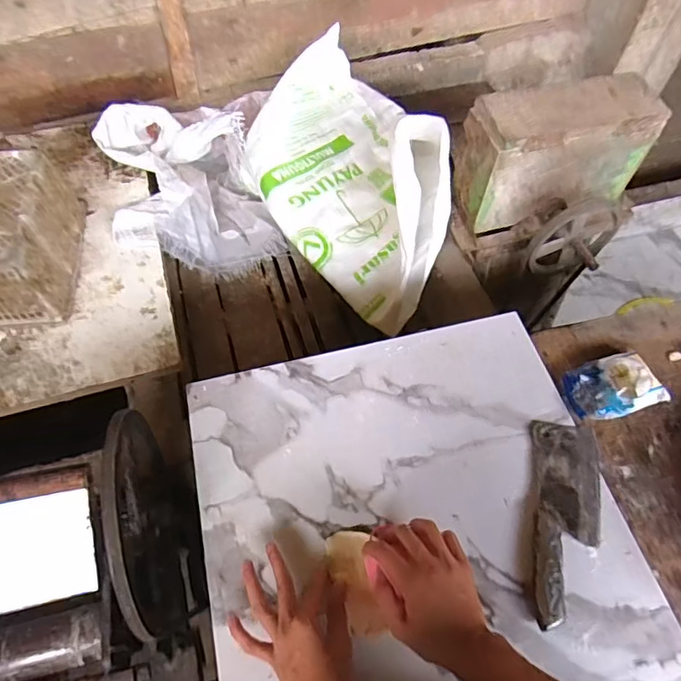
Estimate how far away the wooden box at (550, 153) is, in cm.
103.5
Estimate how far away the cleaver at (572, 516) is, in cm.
62.0
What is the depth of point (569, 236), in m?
1.001
